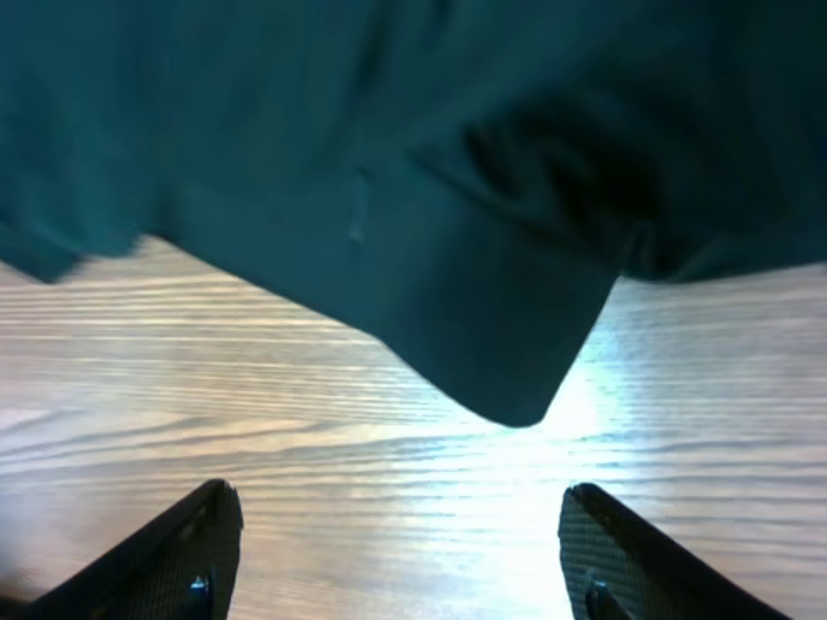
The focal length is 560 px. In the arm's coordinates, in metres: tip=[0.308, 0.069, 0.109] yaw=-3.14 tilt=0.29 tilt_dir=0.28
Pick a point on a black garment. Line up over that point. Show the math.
Black garment: at (428, 161)
Going straight down, the gripper lands at: (487, 270)
Offset right in the picture ≈ -0.022 m
Offset up in the picture ≈ 0.032 m
Picture right, in the arm's axes = (cos(yaw), sin(yaw)) = (cos(-3.14), sin(-3.14)) = (-1.000, -0.002)
Picture up, in the arm's axes = (-sin(yaw), cos(yaw)) = (0.002, -1.000)
Move = offset right * picture right + offset up * picture up = -0.022 * (-1.000, -0.002) + 0.032 * (0.002, -1.000) = (0.022, -0.032) m
Target = tip + move = (0.308, 0.069) + (0.022, -0.032) = (0.330, 0.037) m
Distance to move = sqrt(0.022^2 + (-0.032)^2) = 0.039 m
Already lined up (within 0.02 m)? 0.039 >= 0.02, so no
